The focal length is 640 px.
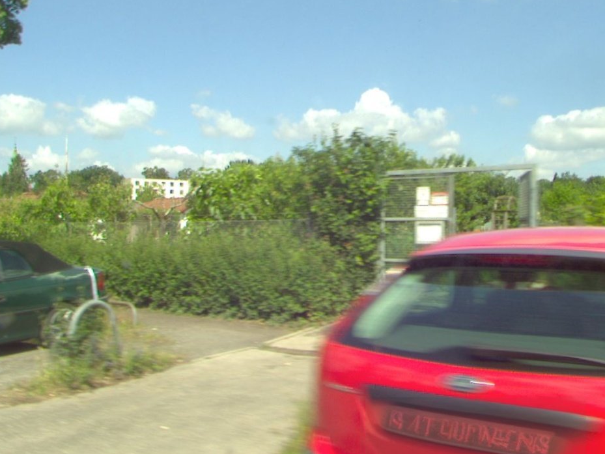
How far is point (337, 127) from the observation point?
16272mm

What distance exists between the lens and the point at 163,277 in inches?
457

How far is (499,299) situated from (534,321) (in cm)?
23

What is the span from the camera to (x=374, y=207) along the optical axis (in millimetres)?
11331

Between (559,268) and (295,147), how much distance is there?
29.3 feet

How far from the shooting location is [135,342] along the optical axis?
8.58m

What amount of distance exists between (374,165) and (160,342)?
4.82 meters

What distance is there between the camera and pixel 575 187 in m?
30.0

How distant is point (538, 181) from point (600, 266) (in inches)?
316

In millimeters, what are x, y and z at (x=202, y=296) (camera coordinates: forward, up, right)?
(10930, -1130, -1674)

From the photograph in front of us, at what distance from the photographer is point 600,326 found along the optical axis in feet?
13.7

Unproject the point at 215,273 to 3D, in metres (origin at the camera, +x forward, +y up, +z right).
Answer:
(10.73, -0.74, -1.44)

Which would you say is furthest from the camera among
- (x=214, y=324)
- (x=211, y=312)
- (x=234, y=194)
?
(x=234, y=194)

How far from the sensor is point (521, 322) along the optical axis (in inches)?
144

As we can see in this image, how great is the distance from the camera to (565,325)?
3631 mm

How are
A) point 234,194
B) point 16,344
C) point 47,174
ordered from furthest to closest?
1. point 47,174
2. point 234,194
3. point 16,344

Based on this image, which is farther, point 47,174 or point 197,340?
point 47,174

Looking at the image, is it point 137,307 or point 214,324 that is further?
point 137,307

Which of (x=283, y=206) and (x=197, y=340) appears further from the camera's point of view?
(x=283, y=206)

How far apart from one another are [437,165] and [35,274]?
41.3 feet

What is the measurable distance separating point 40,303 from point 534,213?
23.8 ft

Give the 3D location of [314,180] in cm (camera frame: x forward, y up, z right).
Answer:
(1107, 78, 22)

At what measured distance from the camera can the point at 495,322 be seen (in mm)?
3787
